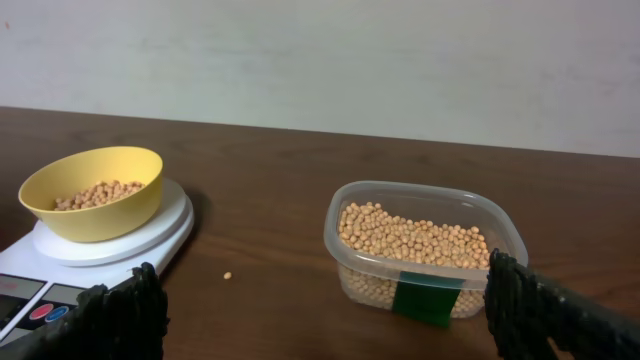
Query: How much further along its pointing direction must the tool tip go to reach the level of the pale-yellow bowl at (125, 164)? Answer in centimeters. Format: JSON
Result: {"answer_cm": 26}
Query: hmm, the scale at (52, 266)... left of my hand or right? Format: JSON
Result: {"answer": "left"}
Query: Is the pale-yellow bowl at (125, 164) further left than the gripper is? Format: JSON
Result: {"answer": true}
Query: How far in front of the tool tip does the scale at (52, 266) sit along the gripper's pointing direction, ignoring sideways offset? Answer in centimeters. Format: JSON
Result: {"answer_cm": 16}
